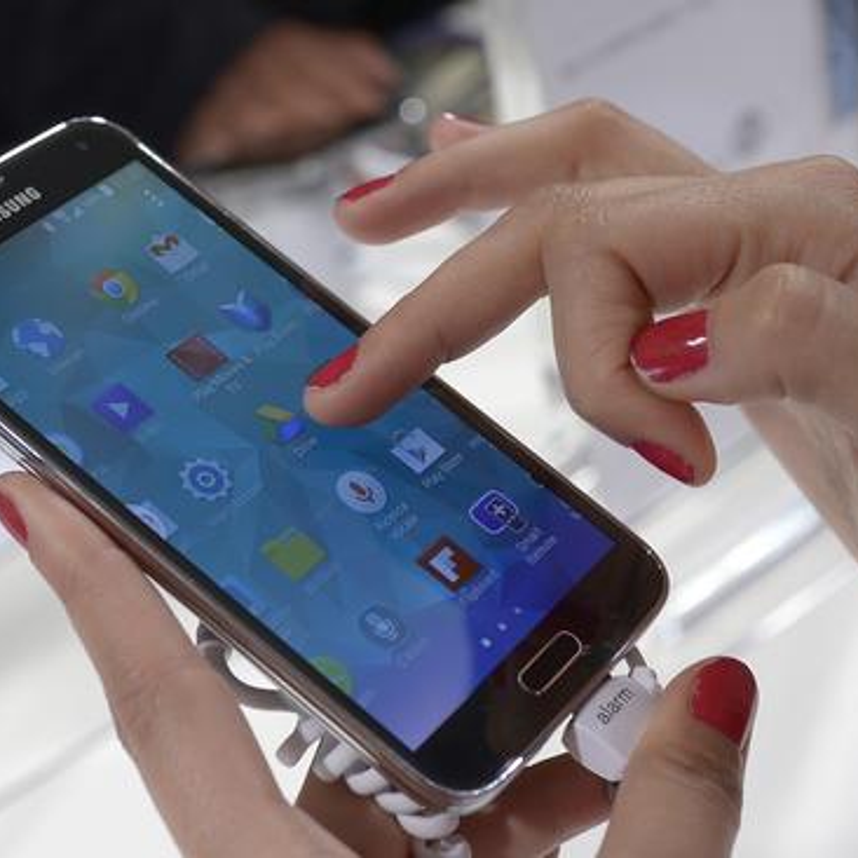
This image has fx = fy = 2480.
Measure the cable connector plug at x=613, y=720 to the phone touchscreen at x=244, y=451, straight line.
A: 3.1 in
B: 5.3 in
A
